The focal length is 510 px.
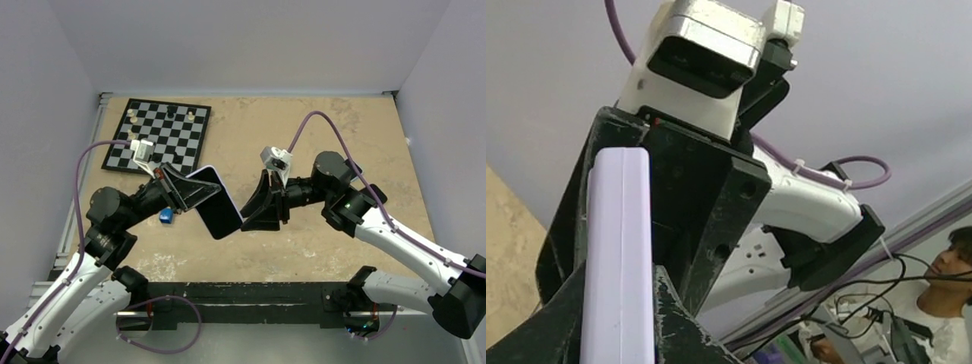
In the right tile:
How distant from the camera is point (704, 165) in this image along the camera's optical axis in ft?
0.81

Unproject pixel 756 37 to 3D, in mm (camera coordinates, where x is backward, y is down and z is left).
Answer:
(-221, -62, -11)

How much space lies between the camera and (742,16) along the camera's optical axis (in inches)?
8.65

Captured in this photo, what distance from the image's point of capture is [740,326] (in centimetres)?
88.8

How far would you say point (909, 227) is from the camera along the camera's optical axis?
2.704 ft

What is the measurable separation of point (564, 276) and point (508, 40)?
0.63m

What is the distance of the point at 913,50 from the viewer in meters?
0.78

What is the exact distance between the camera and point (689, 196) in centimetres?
25.2

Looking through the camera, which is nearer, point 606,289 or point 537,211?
point 606,289

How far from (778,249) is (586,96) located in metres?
0.40

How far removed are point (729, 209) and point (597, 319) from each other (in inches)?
6.34

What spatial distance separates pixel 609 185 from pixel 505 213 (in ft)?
2.34

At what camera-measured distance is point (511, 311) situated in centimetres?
61.9

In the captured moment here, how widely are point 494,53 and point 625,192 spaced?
0.76 m

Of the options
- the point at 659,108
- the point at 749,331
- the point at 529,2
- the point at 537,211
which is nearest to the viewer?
the point at 659,108

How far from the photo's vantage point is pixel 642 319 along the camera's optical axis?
0.08m

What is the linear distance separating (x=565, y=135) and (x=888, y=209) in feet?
1.73

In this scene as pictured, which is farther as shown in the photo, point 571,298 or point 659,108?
point 659,108

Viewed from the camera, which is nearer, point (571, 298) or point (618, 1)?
point (571, 298)

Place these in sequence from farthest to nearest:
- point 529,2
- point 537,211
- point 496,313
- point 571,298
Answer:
point 537,211 → point 529,2 → point 496,313 → point 571,298

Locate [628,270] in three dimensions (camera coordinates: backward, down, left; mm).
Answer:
(-87, 16, 18)

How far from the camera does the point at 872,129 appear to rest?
807mm

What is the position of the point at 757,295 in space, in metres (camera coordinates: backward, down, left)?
(-0.886, 0.197, -0.046)
